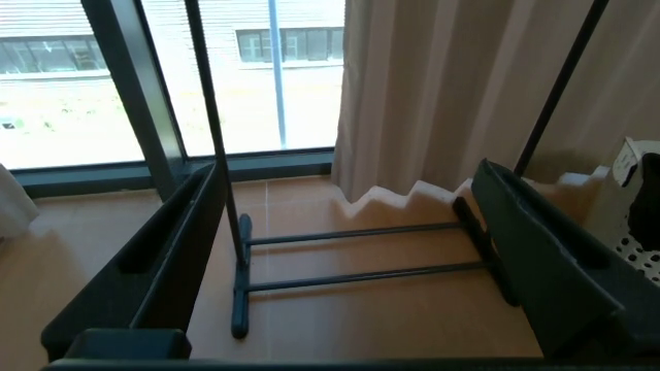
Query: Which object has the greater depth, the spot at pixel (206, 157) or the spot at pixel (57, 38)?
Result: spot at pixel (206, 157)
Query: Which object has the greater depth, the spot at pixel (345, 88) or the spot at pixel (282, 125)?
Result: spot at pixel (282, 125)
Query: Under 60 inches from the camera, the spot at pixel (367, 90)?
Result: Yes
